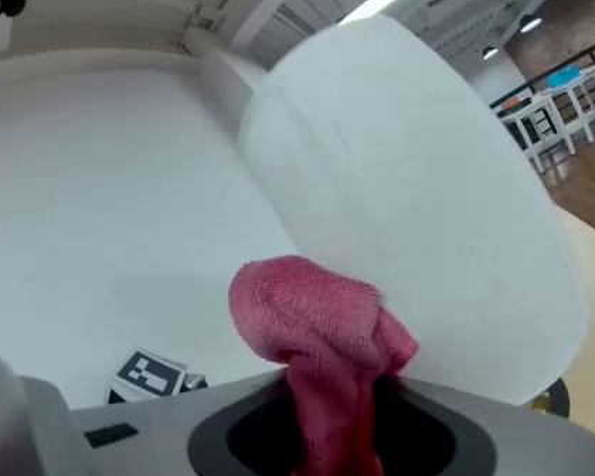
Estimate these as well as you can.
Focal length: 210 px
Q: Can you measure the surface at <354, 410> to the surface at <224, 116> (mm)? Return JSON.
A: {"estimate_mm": 1701}
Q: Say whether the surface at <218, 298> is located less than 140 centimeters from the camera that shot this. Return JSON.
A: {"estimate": true}
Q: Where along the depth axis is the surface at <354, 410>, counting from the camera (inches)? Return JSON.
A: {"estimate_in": 2.8}
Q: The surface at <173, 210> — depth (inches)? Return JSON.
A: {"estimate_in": 33.7}
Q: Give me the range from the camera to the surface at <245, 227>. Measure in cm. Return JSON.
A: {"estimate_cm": 104.8}
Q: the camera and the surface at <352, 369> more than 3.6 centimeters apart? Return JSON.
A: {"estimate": true}
